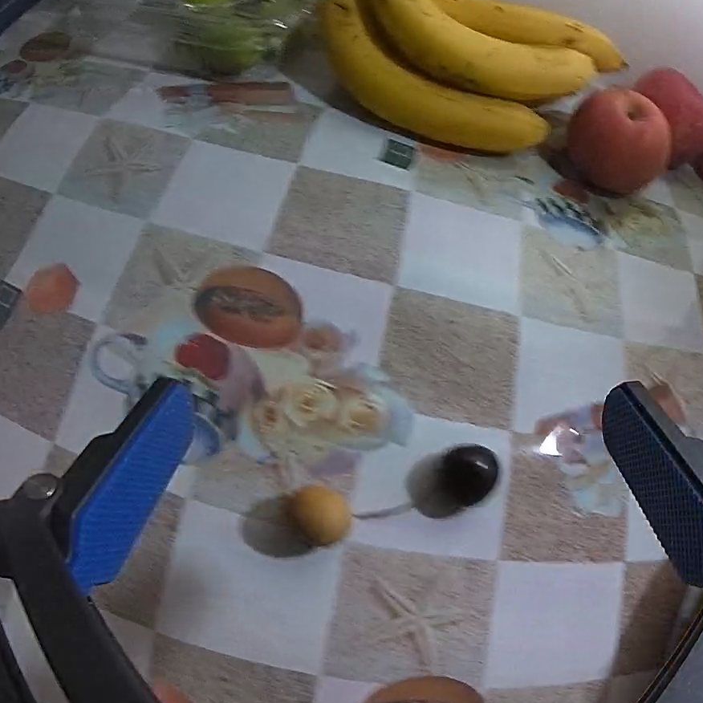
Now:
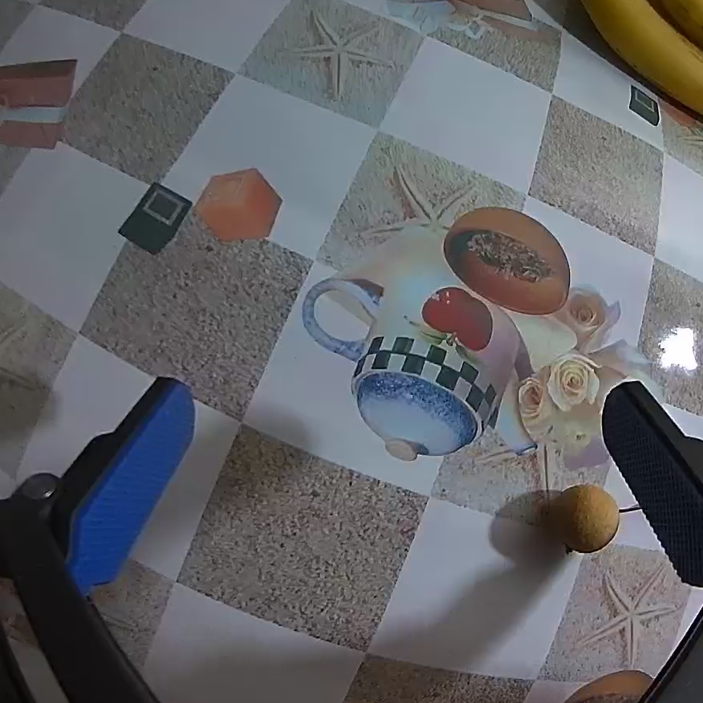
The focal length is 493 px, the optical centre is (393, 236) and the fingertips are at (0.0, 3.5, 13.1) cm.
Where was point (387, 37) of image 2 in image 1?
[160, 146]
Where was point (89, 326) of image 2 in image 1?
out of view
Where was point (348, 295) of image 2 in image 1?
[120, 346]
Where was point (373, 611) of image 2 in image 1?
[153, 592]
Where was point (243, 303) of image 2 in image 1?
[52, 357]
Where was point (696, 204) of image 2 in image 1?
[451, 230]
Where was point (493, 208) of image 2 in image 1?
[233, 267]
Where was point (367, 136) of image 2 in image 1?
[138, 226]
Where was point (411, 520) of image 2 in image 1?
[173, 516]
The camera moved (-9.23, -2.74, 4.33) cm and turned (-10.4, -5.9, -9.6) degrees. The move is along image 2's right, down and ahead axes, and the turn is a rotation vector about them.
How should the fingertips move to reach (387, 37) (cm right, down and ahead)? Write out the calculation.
Match in image 1: (160, 146)
Lens distortion: too large to triangulate
Estimated depth ≈ 22.0 cm
Right of the camera ≈ -0.3 cm
Down from the camera ≈ -9.4 cm
Offset = (right, down, depth) - fingertips = (-0.3, -9.4, 22.0) - (0.0, 3.5, 13.1) = (-0.3, -12.9, 8.9) cm
If I closed now, would that point be between the fingertips? no
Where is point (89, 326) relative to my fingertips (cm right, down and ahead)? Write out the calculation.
Match in image 1: out of view, so can't triangulate
Estimated depth ≈ 14.8 cm
Right of the camera ≈ -10.7 cm
Down from the camera ≈ 3.1 cm
Offset = (right, down, depth) - fingertips = (-10.7, 3.1, 14.8) - (0.0, 3.5, 13.1) = (-10.7, -0.4, 1.7) cm
If I closed now, would that point be between the fingertips? no
